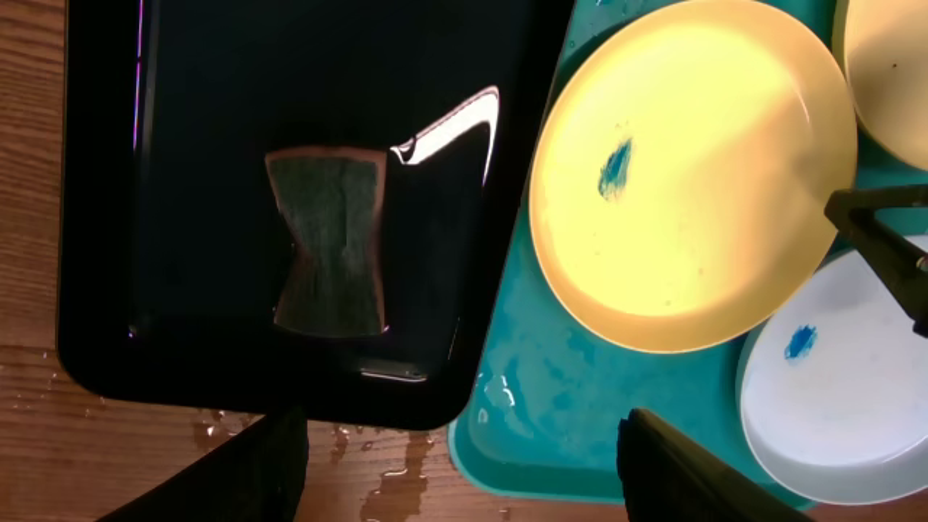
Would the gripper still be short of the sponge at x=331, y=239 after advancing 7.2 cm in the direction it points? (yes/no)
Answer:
Yes.
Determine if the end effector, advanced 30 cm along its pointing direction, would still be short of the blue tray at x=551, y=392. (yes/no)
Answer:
No.
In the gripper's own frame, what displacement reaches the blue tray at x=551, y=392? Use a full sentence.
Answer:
In the tool frame, the offset from the fingertips to the blue tray at x=551, y=392 is 5.4 cm to the right, 13.1 cm down and 15.9 cm forward.
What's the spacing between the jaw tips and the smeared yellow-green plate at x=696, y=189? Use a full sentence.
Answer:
Right now, the smeared yellow-green plate at x=696, y=189 is 22.8 cm from the gripper tips.
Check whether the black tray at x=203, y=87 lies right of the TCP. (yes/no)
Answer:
No.
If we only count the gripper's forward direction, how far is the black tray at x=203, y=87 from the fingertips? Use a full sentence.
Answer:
Depth-wise, along the approach, the black tray at x=203, y=87 lies in front of the fingers by 15.9 cm.
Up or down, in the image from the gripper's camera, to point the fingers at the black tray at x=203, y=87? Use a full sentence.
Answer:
For the fingers to point right at the black tray at x=203, y=87, the wrist-cam view says move up.
